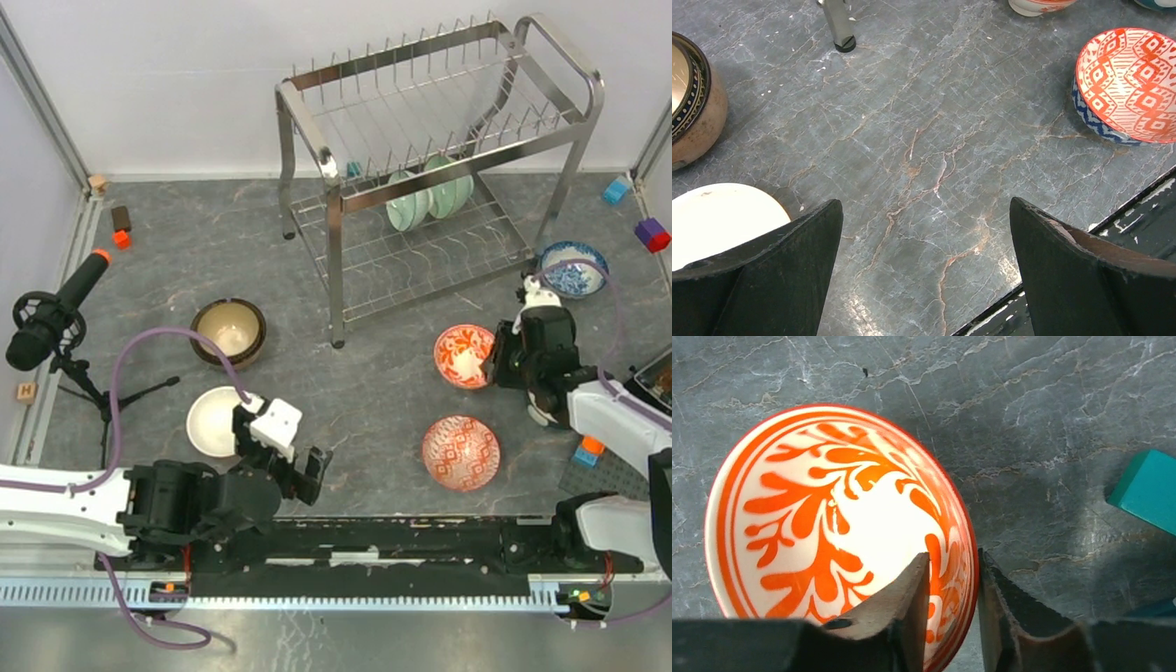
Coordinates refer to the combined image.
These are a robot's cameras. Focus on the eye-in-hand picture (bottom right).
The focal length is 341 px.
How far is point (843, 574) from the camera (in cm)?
16.7
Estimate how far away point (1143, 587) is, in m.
0.154
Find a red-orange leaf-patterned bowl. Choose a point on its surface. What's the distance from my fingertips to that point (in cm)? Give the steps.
Where the fingertips would meet: at (953, 559), depth: about 15.0 cm
Red-orange leaf-patterned bowl: at (829, 504), depth: about 16.1 cm
Ahead = object depth - fingertip depth = 16.1 - 15.0 = 1.1 cm
Right of the fingertips: about -5.9 cm
Down from the fingertips: about -2.5 cm
Total distance = sqrt(ahead^2 + right^2 + down^2) = sqrt(1.1^2 + (-5.9)^2 + (-2.5)^2) = 6.5 cm
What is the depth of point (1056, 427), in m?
0.154
